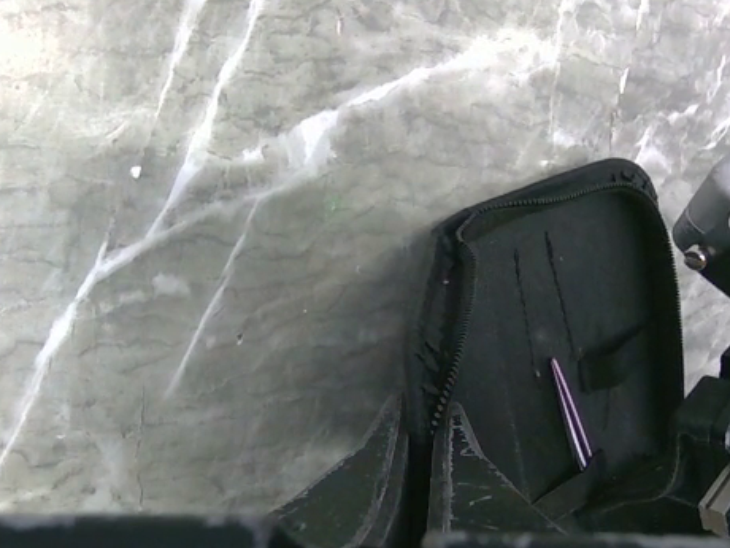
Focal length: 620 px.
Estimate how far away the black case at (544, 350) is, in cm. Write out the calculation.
Real size ≈ 12.4 cm
Opposite edges: (544, 181), (544, 501)
Size in pixels = 501 − 181 = 320 px
Distance from the camera = focal length × real size / size in pixels = 620 × 12.4 / 320 = 24.0 cm
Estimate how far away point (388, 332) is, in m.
0.201
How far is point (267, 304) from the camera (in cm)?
17.8
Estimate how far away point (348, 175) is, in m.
0.181
